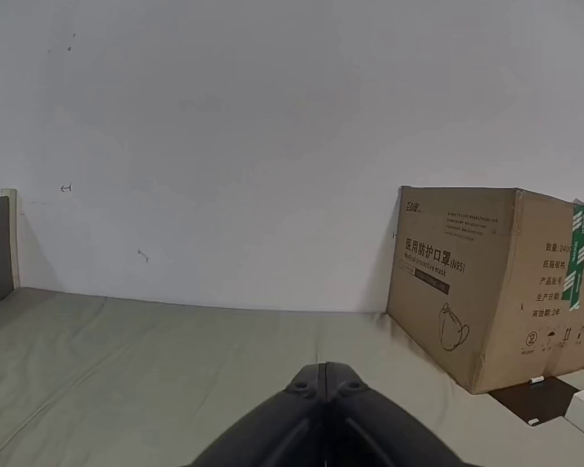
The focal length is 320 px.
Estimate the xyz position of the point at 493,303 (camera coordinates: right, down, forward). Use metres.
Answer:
(0.446, 0.159, 0.618)

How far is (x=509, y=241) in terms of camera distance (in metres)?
0.586

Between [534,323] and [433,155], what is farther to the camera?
[433,155]

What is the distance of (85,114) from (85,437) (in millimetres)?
1049

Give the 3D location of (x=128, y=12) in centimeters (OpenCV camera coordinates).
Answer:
(-64.6, -83.5, 95.5)

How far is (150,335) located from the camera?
829 mm

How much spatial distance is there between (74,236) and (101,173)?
0.255 meters

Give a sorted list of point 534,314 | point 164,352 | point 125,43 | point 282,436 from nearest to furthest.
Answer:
point 282,436, point 534,314, point 164,352, point 125,43

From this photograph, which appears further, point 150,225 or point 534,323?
point 150,225

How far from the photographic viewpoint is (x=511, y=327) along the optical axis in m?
0.609

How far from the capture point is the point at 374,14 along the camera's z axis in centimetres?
106.4

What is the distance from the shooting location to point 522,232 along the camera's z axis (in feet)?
1.900

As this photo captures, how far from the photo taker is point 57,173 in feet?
3.286

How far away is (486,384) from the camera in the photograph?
626mm

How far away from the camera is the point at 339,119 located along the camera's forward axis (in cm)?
110.7

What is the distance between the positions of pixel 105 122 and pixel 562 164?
2.030 meters

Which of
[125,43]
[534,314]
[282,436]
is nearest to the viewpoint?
[282,436]

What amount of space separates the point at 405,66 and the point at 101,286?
4.669ft

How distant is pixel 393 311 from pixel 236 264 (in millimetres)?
602

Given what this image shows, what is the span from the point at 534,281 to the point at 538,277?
15 millimetres

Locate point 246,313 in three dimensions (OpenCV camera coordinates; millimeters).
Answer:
(-156, 271, 1075)

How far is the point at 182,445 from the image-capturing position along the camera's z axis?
0.442 metres
